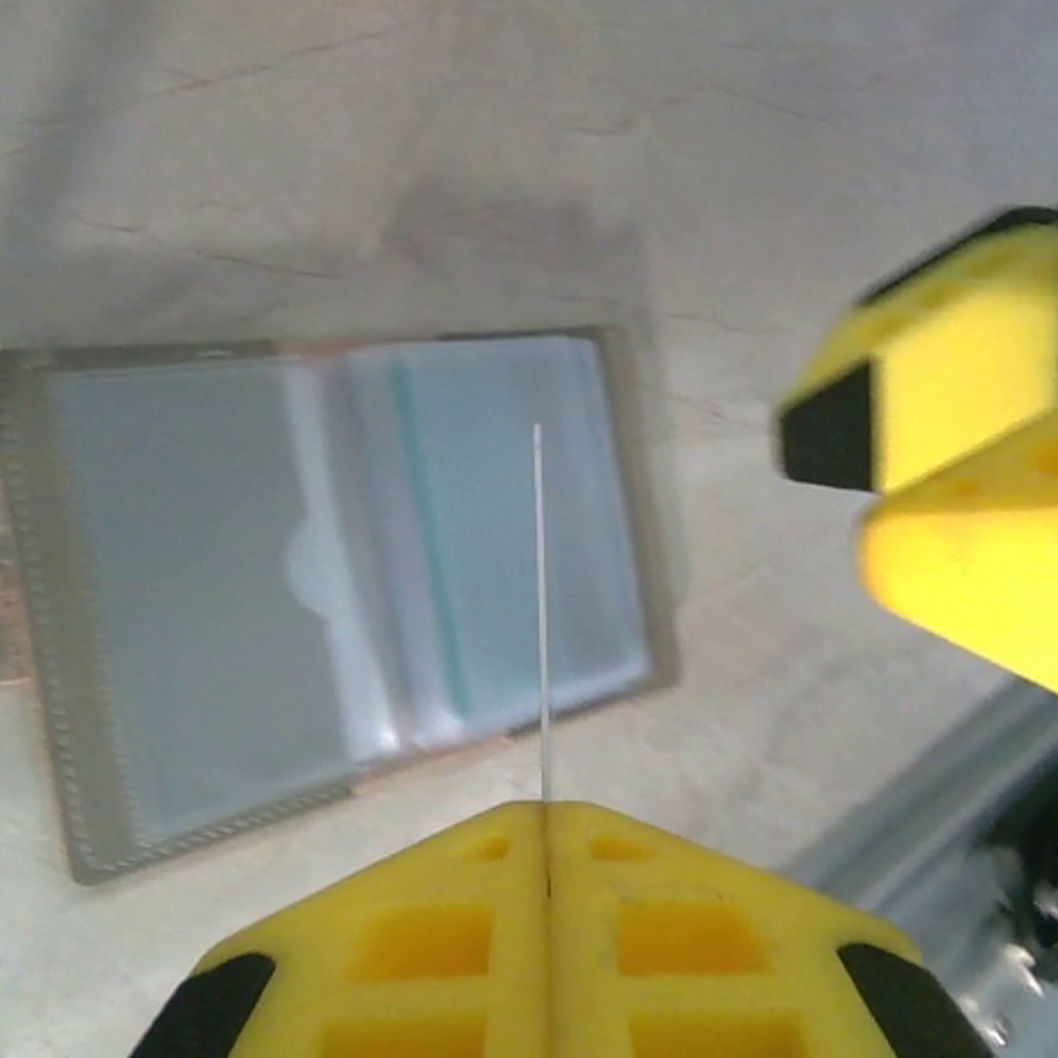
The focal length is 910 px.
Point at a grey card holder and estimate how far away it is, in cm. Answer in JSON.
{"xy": [262, 600], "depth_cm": 19.3}
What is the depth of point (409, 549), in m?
0.211
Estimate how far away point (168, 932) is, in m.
0.183
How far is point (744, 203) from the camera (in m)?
0.301
